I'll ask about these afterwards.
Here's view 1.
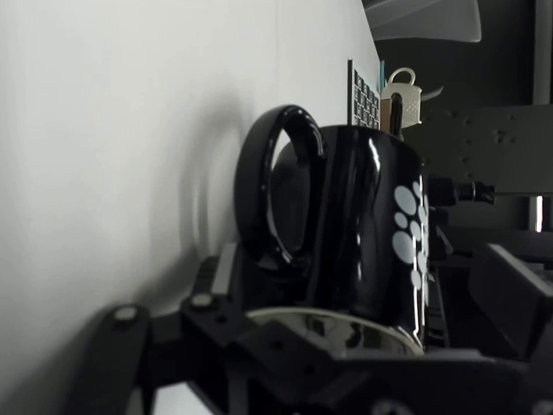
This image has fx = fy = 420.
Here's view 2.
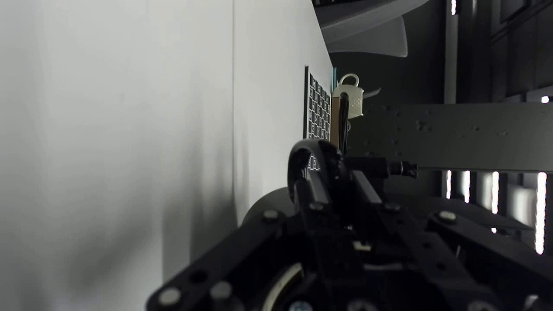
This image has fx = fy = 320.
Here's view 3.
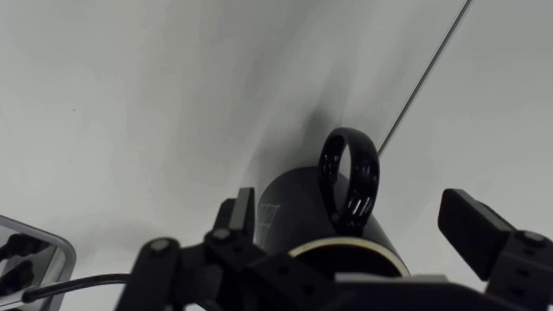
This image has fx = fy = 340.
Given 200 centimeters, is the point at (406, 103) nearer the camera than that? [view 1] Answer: Yes
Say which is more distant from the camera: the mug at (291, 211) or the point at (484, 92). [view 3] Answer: point at (484, 92)
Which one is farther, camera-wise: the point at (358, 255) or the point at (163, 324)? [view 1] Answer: point at (358, 255)
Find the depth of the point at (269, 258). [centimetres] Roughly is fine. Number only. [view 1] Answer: 16
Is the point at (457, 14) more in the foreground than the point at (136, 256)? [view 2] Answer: No
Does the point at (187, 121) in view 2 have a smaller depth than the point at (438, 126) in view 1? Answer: Yes
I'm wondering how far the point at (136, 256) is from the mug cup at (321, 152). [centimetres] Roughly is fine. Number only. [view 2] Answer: 10
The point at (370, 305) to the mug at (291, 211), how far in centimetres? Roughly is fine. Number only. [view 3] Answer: 12
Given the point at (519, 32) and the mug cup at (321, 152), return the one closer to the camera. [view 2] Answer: mug cup at (321, 152)
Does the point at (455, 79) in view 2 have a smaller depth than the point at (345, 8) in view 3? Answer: No
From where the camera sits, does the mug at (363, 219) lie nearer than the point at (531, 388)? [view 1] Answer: No
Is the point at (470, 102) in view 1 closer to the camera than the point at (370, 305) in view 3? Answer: No
